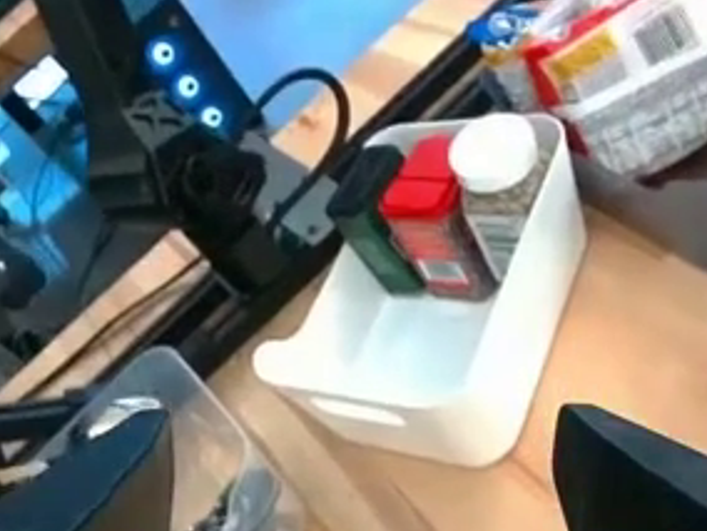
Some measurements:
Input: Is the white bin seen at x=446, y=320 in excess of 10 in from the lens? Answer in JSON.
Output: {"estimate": true}
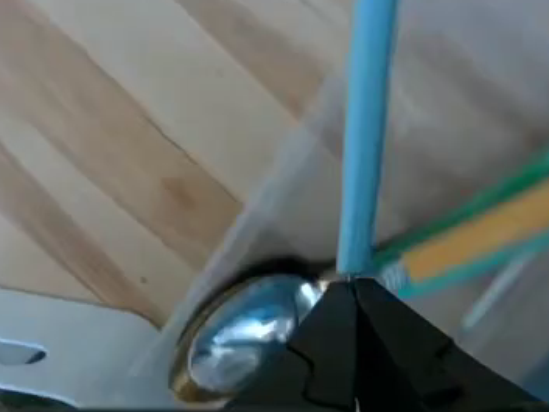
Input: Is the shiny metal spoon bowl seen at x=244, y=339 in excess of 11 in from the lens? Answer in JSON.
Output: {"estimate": false}
